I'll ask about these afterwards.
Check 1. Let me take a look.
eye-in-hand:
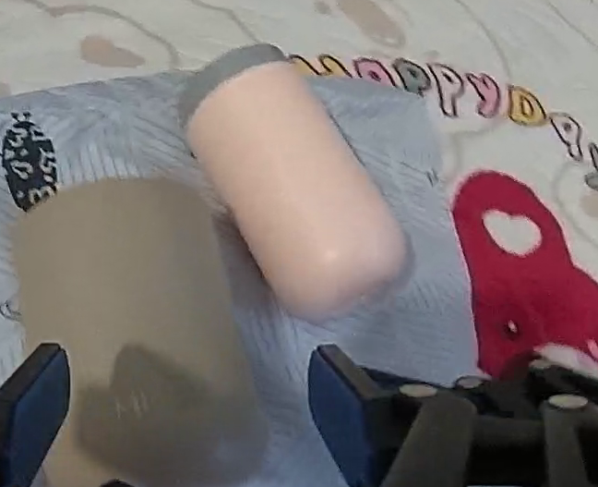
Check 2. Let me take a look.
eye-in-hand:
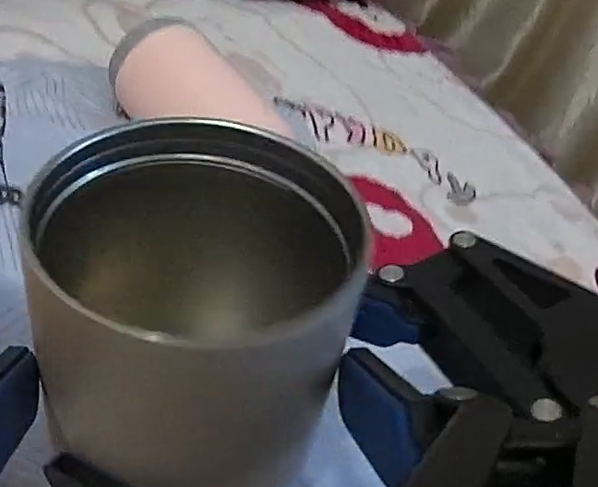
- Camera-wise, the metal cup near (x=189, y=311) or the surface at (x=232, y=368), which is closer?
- Should be the surface at (x=232, y=368).
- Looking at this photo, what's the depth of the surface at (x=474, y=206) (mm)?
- About 558 mm from the camera.
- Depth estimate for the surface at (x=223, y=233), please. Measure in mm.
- The depth is 170 mm.
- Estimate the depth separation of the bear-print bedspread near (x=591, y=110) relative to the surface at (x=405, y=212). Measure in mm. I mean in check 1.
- My estimate is 123 mm.
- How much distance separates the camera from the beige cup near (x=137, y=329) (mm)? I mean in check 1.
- Close to 202 mm.
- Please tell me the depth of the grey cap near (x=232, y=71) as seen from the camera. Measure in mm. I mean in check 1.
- Roughly 286 mm.
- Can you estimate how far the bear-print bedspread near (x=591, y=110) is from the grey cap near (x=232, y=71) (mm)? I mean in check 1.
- It comes to 330 mm.
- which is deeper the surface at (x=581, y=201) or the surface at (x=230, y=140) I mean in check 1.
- My answer is the surface at (x=581, y=201).
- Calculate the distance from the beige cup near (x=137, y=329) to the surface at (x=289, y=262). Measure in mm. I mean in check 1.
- Around 88 mm, point to point.
